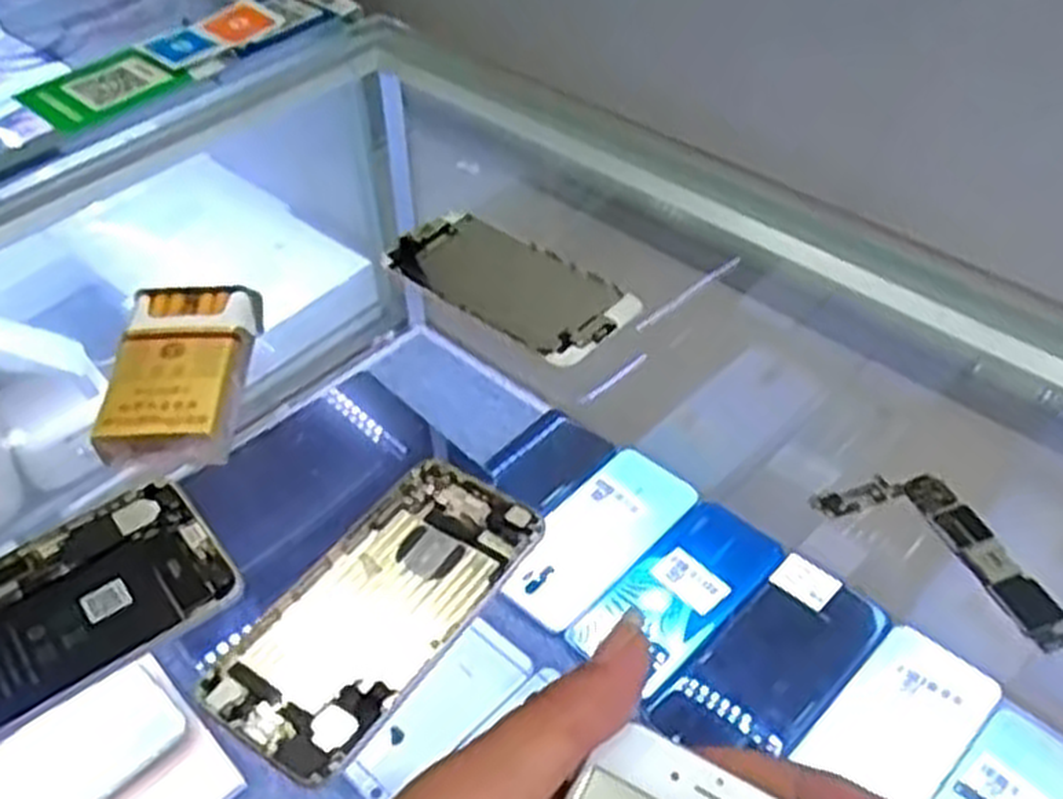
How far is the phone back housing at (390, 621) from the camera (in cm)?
39.6
